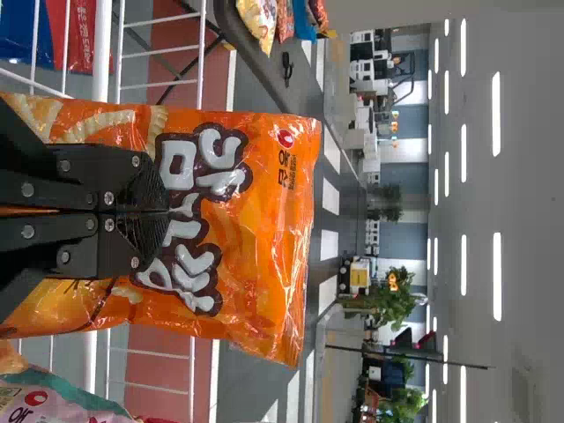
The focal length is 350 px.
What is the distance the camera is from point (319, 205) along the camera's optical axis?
5342mm

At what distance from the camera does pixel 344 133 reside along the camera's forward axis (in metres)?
6.804

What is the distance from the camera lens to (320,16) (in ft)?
4.455

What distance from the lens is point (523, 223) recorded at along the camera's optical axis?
381.4 centimetres

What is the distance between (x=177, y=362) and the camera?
6.553 ft

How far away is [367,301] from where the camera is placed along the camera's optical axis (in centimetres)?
674.2

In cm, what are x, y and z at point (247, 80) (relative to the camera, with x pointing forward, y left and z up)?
(280.5, 31.3, 104.5)

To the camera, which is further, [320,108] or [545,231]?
[320,108]

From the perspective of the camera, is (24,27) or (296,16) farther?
(296,16)

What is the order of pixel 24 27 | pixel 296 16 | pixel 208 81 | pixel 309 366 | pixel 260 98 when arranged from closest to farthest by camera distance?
pixel 24 27 → pixel 296 16 → pixel 208 81 → pixel 260 98 → pixel 309 366

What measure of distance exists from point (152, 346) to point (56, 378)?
5.766ft

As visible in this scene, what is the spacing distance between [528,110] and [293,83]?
11.523 feet

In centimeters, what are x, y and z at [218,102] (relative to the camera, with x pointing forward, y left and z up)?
(238.7, 46.1, 73.7)

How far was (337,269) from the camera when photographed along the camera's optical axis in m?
6.806

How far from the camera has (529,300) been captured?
3.623 meters

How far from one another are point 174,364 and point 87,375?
6.257 feet

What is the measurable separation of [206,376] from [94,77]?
2.423 m

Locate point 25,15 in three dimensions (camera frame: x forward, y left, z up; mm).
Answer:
(259, 196, 146)

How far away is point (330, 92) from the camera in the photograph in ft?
19.062

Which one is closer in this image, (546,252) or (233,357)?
(233,357)

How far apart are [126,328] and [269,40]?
1.372 metres

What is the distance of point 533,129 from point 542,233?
111.0cm

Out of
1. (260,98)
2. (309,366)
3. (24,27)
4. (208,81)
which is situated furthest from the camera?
(309,366)
